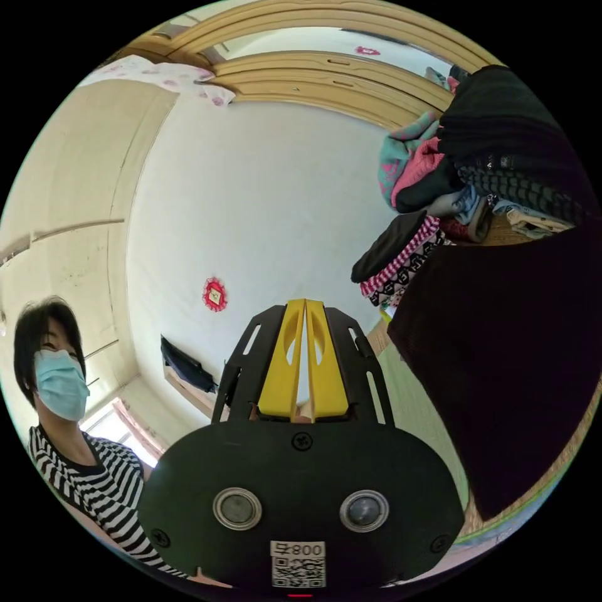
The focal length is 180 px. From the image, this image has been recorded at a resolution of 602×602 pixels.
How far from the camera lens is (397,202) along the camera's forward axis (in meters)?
0.649

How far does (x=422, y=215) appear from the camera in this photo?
1.474 ft

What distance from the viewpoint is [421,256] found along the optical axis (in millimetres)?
501

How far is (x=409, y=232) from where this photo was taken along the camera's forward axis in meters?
0.487

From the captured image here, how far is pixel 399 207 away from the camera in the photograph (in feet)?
2.184
